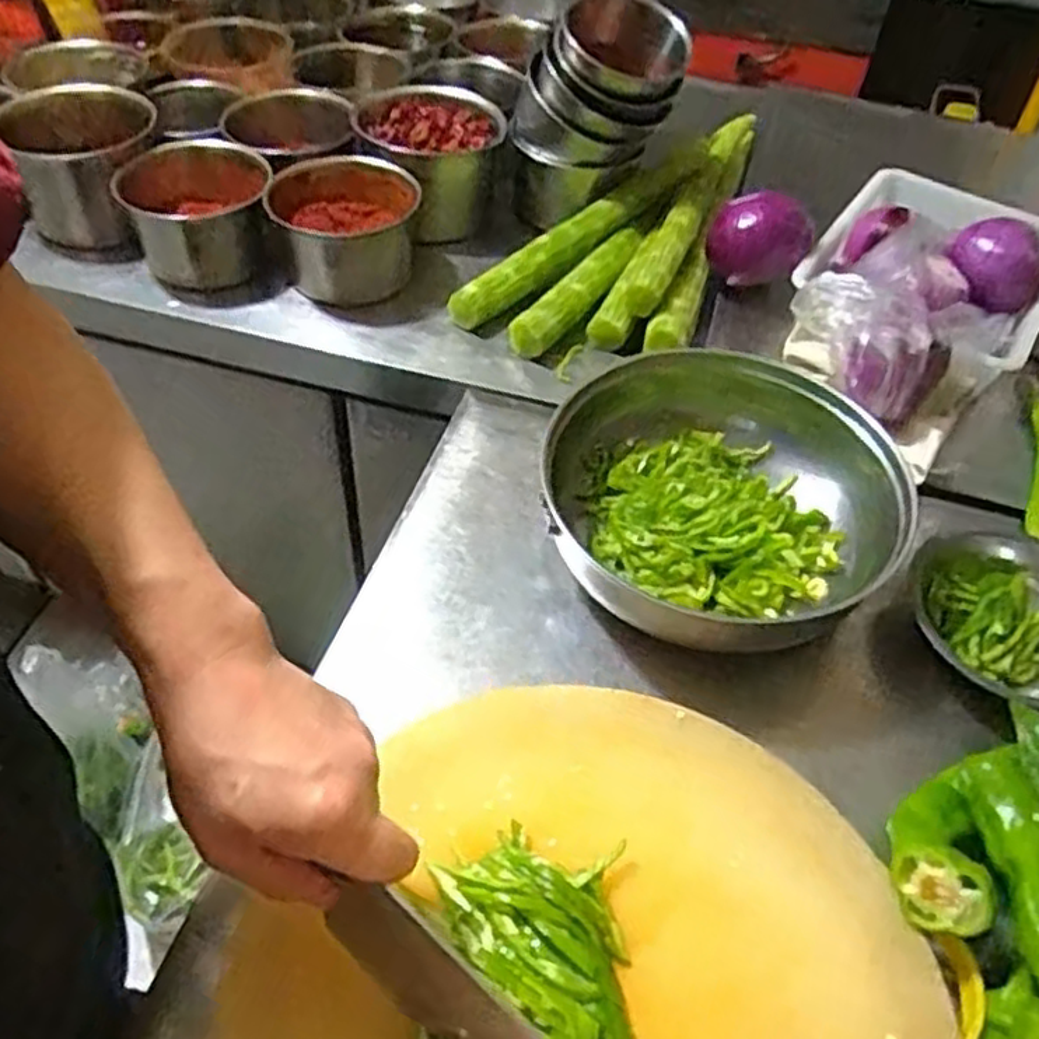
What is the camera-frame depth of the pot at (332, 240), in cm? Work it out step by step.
Opposite edges: (262, 203), (421, 202)
True size across the view ~ 16.2 cm
Size in the image = sqrt((421 - 262)**2 + (203 - 202)**2) = 159 px
Focal length ~ 860 px
Distance from the camera = focal length * true size / size in the image = 860 * 16.2 / 159 = 87.6 cm
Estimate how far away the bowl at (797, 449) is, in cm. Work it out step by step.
Opposite edges: (541, 501), (917, 501)
True size across the view ~ 28.5 cm
Size in the image = 917 - 541 = 376 px
Distance from the camera = focal length * true size / size in the image = 860 * 28.5 / 376 = 65.2 cm
